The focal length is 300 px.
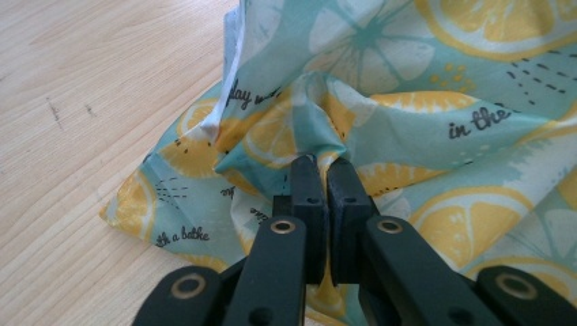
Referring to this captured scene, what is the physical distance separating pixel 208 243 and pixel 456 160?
102mm

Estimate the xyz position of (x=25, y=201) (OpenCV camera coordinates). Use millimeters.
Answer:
(-157, 23, 174)

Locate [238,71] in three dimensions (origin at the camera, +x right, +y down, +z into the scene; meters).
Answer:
(-0.016, -0.030, 0.096)

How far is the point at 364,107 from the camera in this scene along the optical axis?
112mm

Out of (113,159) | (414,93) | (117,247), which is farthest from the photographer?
(113,159)

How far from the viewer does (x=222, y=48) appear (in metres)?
0.217

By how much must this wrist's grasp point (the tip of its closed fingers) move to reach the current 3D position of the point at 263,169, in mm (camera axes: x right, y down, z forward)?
(-19, -5, 1)

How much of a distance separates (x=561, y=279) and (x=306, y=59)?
12.6 cm

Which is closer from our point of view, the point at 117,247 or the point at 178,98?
the point at 117,247

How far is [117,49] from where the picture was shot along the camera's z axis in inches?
9.19

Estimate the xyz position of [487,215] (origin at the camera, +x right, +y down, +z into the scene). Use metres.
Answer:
(0.067, 0.017, 0.098)

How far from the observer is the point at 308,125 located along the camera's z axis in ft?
0.353

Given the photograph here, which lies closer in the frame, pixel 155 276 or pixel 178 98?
pixel 155 276

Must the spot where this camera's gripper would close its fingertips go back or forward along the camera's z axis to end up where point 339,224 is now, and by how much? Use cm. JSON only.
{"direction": "back", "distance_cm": 3.5}

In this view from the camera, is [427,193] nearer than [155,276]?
Yes

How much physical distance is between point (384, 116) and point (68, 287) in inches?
6.63

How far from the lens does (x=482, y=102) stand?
11.5 centimetres

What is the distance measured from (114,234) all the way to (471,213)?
0.542 ft

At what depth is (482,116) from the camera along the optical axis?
10.7 centimetres

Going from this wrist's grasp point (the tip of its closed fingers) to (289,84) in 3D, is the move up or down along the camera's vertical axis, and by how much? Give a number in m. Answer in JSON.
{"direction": "up", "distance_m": 0.036}

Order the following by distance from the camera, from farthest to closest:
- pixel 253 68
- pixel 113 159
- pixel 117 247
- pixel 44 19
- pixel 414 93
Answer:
pixel 44 19
pixel 113 159
pixel 117 247
pixel 414 93
pixel 253 68

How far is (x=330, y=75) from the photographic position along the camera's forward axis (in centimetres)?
12.2

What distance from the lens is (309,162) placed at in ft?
0.335

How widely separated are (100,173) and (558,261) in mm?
225

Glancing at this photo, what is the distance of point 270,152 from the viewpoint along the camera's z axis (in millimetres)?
112

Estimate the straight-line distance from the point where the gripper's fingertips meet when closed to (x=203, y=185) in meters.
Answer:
0.045
